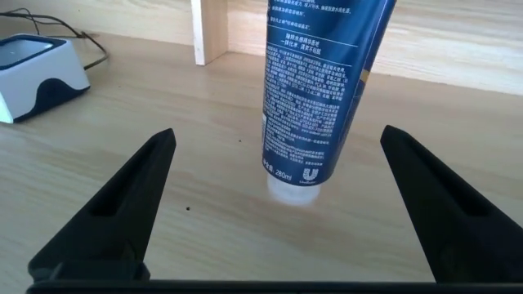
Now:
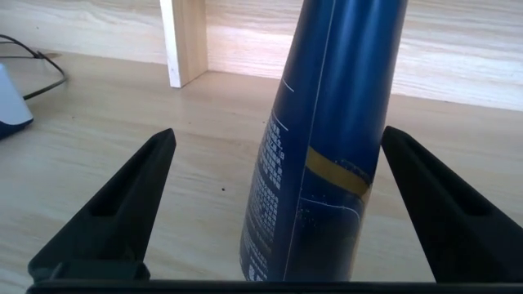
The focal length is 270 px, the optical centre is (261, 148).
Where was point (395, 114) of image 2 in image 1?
[392, 93]
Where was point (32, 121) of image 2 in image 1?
[89, 88]
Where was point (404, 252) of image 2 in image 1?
[373, 188]
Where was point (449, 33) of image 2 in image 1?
[445, 20]
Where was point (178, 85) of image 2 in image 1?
[202, 63]
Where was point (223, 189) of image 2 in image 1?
[239, 142]
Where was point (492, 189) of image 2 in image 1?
[458, 151]
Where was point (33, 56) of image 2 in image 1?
[77, 36]
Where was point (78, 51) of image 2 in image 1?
[114, 32]
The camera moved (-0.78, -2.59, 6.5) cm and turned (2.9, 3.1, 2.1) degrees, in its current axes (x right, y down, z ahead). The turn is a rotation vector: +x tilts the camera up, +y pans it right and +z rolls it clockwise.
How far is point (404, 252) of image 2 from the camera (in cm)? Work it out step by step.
In image 1: (373, 188)
Lens distortion: small
Without the rotation = (373, 188) rotated by (-2.9, -3.1, -2.1) degrees = (359, 197)
Parallax in y = 197 − 252 = -55 px
Pixels from centre = 197 − 148 = 49 px
Depth = (focal length × move down − pixels from centre × move ahead) ÷ parallax = (270 × (-2.59) − 49 × 6.5) ÷ (-55) = (-699.3 − 318.5) ÷ (-55) = -1017.8 ÷ (-55) = 18.5 cm
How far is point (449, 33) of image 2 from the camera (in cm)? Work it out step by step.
In image 1: (445, 20)
Lens distortion: small
Without the rotation = (445, 20) rotated by (-2.9, -3.1, -2.1) degrees = (416, 34)
Parallax in x = 416 − 449 = -33 px
Pixels from centre = 416 − 261 = 155 px
Depth = (focal length × move right − pixels from centre × move ahead) ÷ parallax = (270 × (-0.78) − 155 × 6.5) ÷ (-33) = (-210.6 − 1007.5) ÷ (-33) = -1218.1 ÷ (-33) = 36.9 cm
